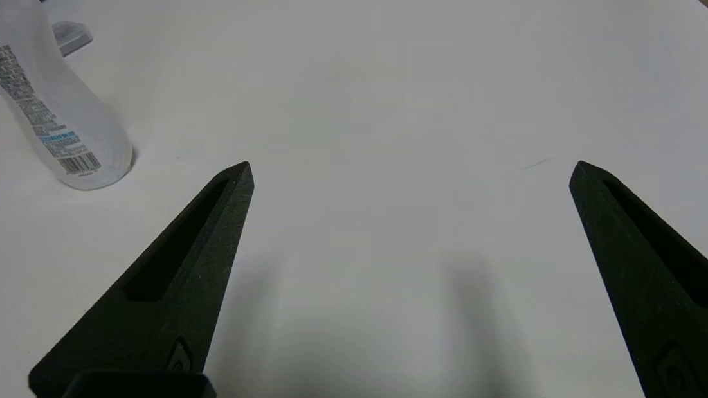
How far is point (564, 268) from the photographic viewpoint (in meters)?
0.201

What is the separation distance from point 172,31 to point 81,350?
0.414 meters

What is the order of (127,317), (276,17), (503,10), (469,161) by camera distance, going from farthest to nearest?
(276,17)
(503,10)
(469,161)
(127,317)

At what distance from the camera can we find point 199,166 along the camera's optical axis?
274mm

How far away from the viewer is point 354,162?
265mm

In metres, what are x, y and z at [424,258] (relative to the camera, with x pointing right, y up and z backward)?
(0.036, -0.030, -0.213)

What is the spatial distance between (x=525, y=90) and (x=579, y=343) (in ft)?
0.629

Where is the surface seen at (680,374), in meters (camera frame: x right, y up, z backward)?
(0.056, -0.030, -0.069)

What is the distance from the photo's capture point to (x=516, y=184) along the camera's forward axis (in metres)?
0.240

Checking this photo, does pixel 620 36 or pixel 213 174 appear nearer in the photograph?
pixel 213 174

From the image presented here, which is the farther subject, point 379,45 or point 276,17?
point 276,17

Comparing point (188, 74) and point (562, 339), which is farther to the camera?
point (188, 74)

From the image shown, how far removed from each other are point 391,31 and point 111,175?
25.6cm

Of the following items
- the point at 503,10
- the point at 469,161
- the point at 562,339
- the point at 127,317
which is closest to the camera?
the point at 127,317

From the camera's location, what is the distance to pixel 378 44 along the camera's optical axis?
362mm

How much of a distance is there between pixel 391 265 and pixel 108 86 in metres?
0.288

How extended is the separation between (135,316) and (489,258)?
17.4 cm

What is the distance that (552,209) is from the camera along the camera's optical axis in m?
0.226

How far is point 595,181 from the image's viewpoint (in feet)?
0.336

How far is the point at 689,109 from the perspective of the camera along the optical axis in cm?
27.2

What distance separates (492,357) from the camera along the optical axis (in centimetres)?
17.6

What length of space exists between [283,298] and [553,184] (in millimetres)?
165

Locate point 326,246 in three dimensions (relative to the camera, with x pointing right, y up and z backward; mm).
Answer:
(-14, -25, -224)
